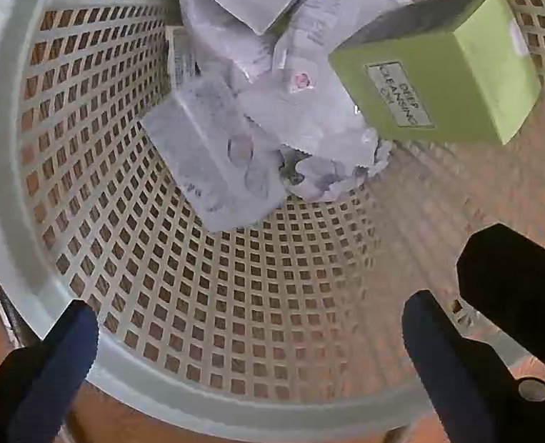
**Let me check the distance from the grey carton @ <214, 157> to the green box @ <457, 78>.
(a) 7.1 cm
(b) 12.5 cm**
(b) 12.5 cm

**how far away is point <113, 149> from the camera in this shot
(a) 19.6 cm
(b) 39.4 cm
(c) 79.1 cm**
(a) 19.6 cm

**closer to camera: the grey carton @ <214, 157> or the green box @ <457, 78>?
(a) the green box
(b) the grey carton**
(a) the green box

